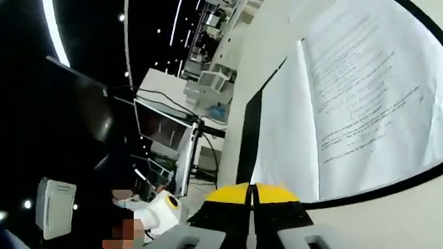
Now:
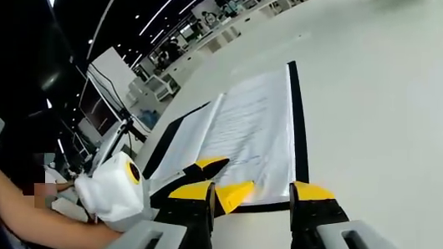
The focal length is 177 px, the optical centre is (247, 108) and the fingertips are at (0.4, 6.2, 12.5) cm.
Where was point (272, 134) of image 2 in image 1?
[414, 52]
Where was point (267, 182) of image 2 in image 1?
out of view
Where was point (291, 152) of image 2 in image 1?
out of view
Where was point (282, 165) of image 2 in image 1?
out of view
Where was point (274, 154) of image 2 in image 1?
[439, 74]
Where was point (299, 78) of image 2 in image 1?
out of view
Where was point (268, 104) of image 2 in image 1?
[377, 20]
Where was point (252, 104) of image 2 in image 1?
[355, 30]
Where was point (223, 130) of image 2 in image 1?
[337, 77]
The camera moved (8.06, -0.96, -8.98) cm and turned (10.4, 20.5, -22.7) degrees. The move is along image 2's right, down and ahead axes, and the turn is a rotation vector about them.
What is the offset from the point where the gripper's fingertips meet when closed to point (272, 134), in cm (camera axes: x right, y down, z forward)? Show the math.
Match in image 1: (414, 52)
Lens distortion: too large to triangulate
Depth by eye ≈ 24.2 cm
Right of the camera = (x − centre x) × depth ÷ focal length = (272 − 247) × 24.2 ÷ 177 = 3.4 cm
Down from the camera = (y − centre y) × depth ÷ focal length = (134 − 108) × 24.2 ÷ 177 = 3.6 cm
From the fingertips = (right, down, depth) − fingertips = (3.4, 3.6, 24.2) − (0.4, 6.2, 12.5) = (3.0, -2.6, 11.7) cm
Between the fingers? no
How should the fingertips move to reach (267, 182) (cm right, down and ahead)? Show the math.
Match in image 1: out of view, so can't triangulate
Depth by eye ≈ 18.5 cm
Right of the camera ≈ 2.2 cm
Down from the camera ≈ 8.3 cm
From the fingertips = (right, down, depth) − fingertips = (2.2, 8.3, 18.5) − (0.4, 6.2, 12.5) = (1.8, 2.1, 6.0) cm
Between the fingers? no
